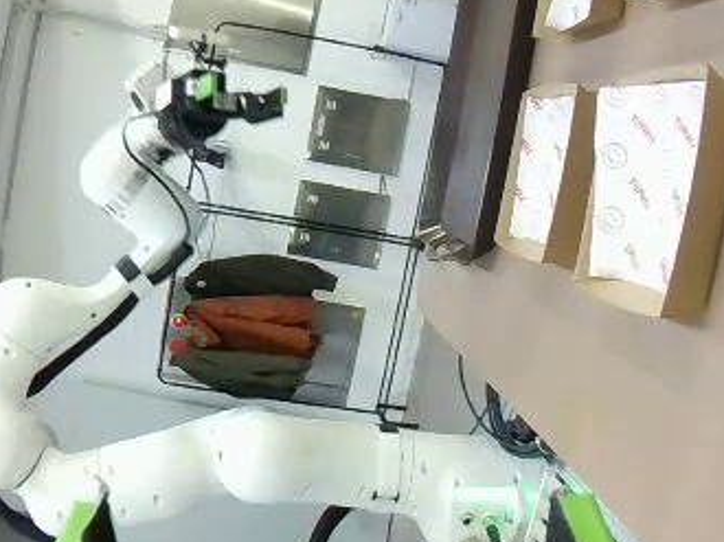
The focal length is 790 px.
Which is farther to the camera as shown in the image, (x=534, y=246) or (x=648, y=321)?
(x=534, y=246)

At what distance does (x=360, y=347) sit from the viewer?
4.435m

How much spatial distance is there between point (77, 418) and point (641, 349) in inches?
165.03

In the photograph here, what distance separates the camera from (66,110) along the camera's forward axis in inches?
164.12

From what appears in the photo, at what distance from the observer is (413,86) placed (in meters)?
4.403

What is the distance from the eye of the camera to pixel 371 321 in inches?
174.81

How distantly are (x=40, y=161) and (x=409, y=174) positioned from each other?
2077mm

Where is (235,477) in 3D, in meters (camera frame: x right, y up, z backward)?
(-0.148, -0.245, -0.913)

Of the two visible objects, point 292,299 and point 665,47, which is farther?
point 292,299

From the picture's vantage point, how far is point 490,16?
967 millimetres

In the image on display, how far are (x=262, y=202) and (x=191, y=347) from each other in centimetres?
91.0

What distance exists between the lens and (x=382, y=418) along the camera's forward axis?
4.451 m

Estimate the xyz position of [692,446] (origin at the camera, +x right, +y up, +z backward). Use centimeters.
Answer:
(18.7, -9.7, -41.4)

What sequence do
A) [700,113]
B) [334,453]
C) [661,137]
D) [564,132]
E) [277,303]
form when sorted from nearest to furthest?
[700,113], [661,137], [564,132], [334,453], [277,303]

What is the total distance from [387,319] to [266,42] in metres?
1.690

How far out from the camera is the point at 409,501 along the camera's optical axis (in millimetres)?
958

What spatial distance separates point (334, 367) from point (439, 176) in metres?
3.412

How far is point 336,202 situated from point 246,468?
3543 millimetres

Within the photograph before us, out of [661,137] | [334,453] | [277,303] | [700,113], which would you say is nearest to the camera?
[700,113]

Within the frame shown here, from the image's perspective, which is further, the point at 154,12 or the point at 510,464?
the point at 154,12

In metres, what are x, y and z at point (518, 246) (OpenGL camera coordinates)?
(0.140, 0.022, -0.701)

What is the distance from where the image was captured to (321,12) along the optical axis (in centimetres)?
430.6

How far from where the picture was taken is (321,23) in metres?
4.312
